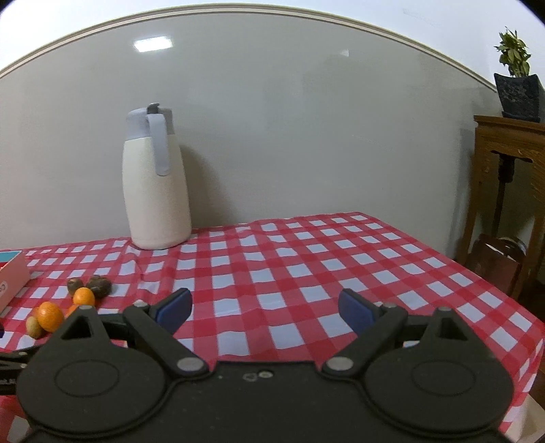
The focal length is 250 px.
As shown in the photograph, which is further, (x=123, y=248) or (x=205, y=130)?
(x=205, y=130)

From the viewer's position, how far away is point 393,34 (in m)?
0.521

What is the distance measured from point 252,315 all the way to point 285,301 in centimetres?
4.6

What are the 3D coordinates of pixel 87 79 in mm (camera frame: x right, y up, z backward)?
(-428, 362, -411)

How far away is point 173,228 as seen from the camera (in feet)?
1.478

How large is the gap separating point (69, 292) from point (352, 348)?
1.263ft

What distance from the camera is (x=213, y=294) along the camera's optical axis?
31.4 cm

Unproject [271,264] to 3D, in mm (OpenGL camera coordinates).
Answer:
(8, -51, -387)

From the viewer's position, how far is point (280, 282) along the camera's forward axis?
0.336 meters

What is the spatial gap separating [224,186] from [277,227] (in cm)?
15.7

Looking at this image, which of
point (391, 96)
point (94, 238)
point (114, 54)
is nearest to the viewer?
point (114, 54)

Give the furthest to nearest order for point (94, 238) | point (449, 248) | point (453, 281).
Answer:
1. point (449, 248)
2. point (94, 238)
3. point (453, 281)

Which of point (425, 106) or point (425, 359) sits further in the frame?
point (425, 106)

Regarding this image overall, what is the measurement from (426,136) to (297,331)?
750 mm

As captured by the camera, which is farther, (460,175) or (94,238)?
(460,175)

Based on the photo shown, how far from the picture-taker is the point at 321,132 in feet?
1.909

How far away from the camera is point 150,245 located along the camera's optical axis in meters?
0.439

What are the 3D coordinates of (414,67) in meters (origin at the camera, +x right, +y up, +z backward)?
(0.464, 0.514, -0.570)

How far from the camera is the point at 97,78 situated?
1.373 feet

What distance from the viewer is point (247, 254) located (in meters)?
0.421

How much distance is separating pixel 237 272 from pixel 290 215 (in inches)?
11.84

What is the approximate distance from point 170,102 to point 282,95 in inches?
10.19

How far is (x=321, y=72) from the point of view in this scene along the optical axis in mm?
531
